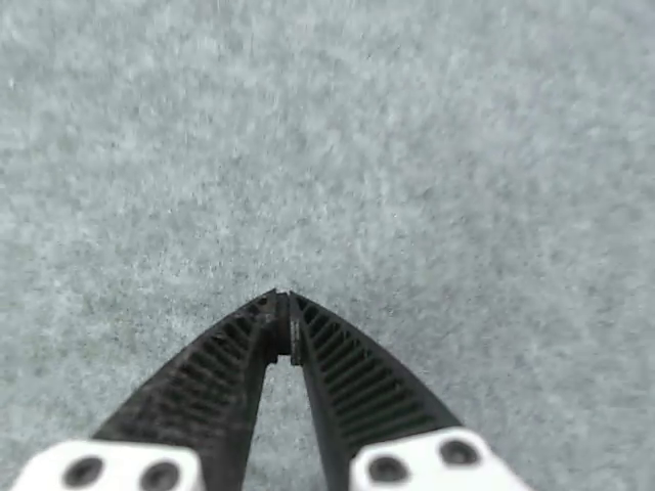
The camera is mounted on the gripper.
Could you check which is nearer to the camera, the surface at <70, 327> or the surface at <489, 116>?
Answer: The surface at <70, 327>.
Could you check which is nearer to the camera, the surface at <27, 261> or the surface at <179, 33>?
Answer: The surface at <27, 261>.
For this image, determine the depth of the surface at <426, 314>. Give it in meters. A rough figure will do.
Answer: 0.20 m.
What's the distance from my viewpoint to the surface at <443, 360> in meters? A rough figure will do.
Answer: 0.20 m.
